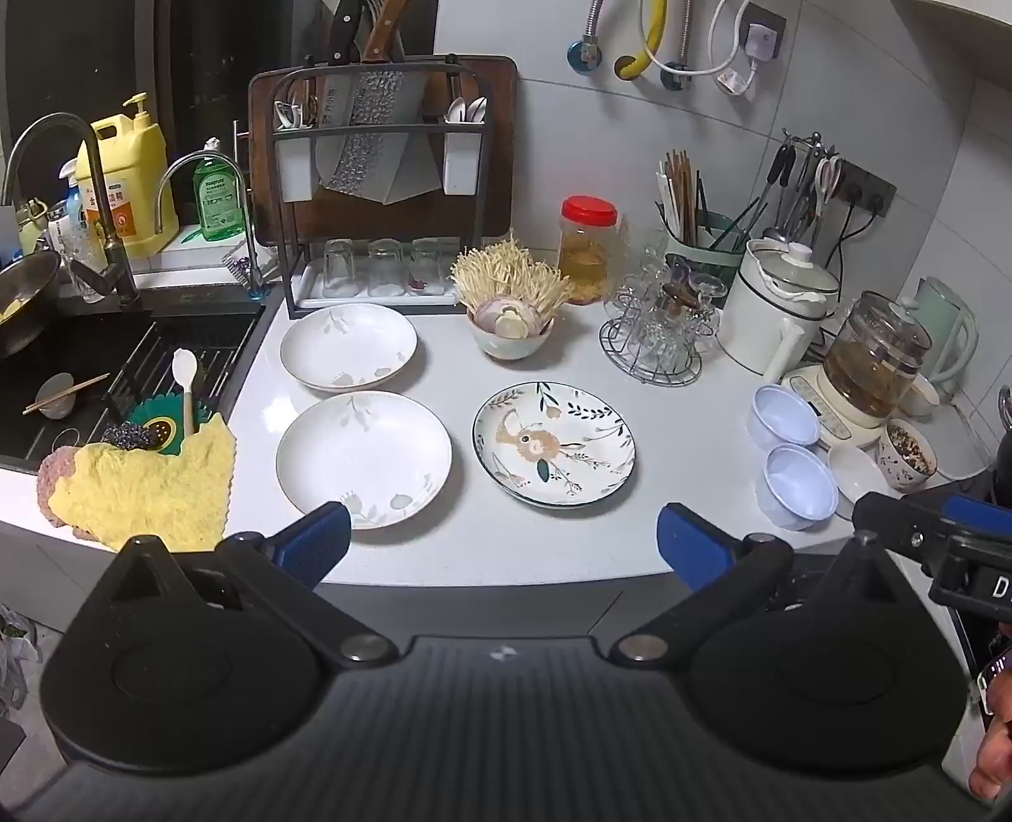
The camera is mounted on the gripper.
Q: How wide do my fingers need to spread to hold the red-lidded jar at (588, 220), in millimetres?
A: about 88 millimetres
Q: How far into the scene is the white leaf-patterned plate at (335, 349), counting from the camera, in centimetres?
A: about 62.4 centimetres
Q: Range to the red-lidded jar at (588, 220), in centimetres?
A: about 70.2 centimetres
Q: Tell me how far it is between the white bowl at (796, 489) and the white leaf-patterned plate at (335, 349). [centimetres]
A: about 65.2 centimetres
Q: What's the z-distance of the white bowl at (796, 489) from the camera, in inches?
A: about 20.9 inches
